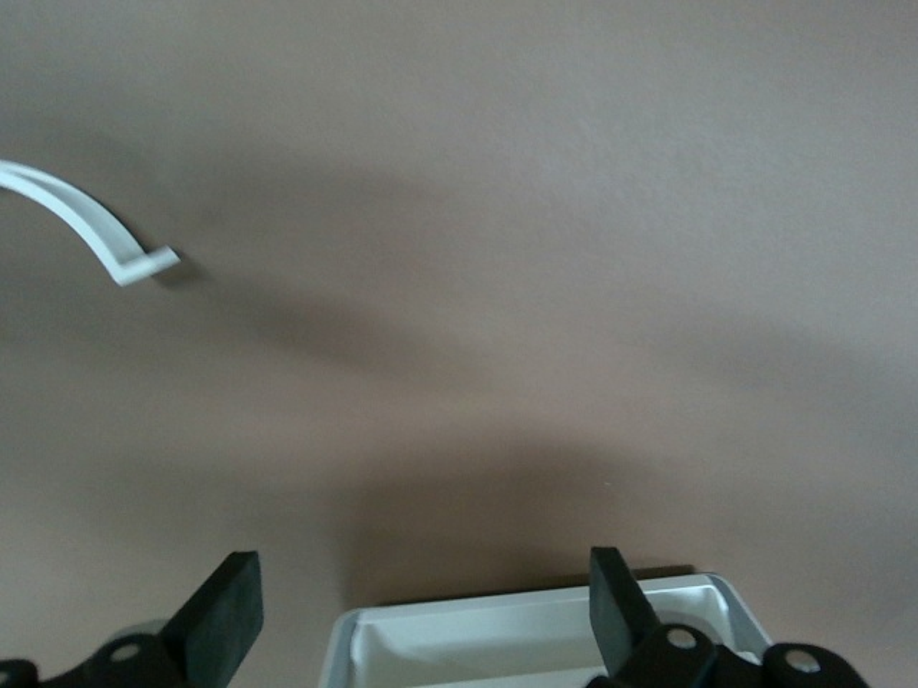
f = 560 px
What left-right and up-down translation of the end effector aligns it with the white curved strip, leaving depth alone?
Left by 16.8 centimetres, up by 9.6 centimetres

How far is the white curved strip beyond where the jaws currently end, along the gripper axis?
13.8 centimetres

